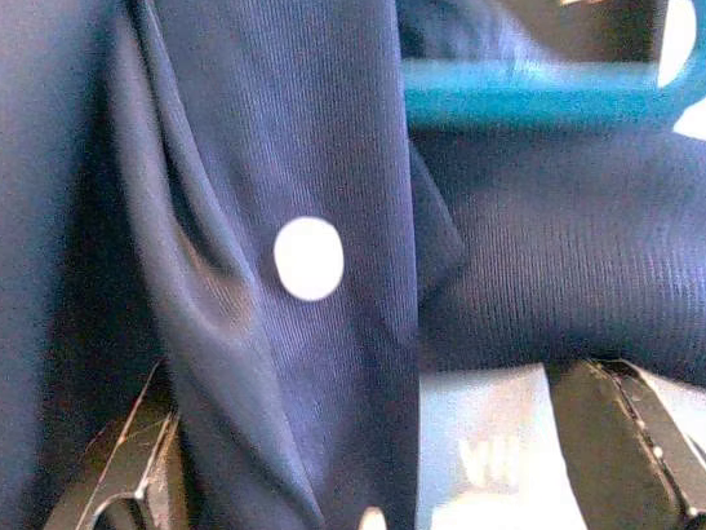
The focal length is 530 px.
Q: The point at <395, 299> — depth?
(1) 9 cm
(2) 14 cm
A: 1
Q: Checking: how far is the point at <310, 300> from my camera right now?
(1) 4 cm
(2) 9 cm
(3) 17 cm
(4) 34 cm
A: 2
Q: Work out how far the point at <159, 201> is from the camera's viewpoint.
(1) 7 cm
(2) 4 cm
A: 1
